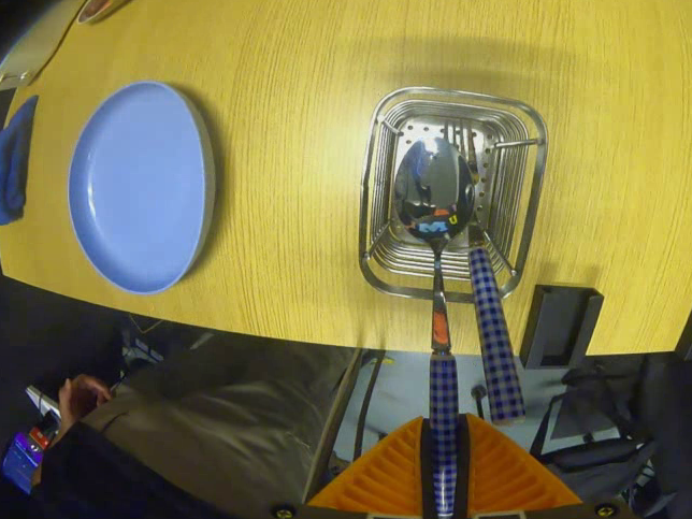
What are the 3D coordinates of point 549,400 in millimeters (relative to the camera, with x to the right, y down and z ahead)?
(776, 649, 1119)

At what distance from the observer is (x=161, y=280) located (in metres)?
0.304

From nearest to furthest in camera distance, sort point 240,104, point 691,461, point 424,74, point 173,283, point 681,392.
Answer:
point 424,74 → point 240,104 → point 173,283 → point 691,461 → point 681,392

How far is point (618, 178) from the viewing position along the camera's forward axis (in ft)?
0.663

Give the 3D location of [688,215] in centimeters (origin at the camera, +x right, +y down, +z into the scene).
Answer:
(28.0, -5.2, 19.0)

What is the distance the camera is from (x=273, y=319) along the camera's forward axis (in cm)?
31.2

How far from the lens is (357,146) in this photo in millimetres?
245

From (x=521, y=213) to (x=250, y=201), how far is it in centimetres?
20.9

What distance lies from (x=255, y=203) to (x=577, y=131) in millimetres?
254

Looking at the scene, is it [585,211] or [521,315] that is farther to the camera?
[521,315]

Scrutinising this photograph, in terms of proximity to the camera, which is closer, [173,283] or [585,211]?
[585,211]

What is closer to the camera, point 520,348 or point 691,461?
point 520,348

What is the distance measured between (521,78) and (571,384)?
4.381ft

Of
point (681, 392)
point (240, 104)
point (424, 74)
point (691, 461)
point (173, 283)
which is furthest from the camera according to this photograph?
point (681, 392)

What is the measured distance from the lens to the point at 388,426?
1.277 m

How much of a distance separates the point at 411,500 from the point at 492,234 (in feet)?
0.702

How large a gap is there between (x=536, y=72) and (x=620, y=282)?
0.210m

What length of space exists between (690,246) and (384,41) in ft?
1.066

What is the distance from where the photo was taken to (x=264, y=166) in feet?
0.871

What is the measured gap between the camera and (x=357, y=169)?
251mm

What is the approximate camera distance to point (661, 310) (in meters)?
0.224

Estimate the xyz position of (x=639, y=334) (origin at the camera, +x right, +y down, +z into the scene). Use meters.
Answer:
(0.270, 0.080, 0.238)

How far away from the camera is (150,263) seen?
311 millimetres
